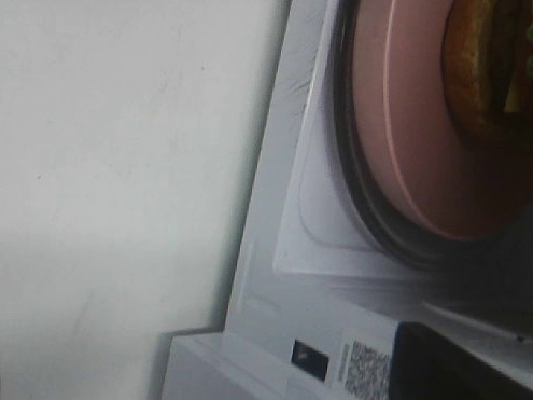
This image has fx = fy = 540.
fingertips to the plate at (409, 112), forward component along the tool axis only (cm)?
18.0 cm
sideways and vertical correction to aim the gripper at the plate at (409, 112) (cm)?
11.6 cm to the right / 2.4 cm up
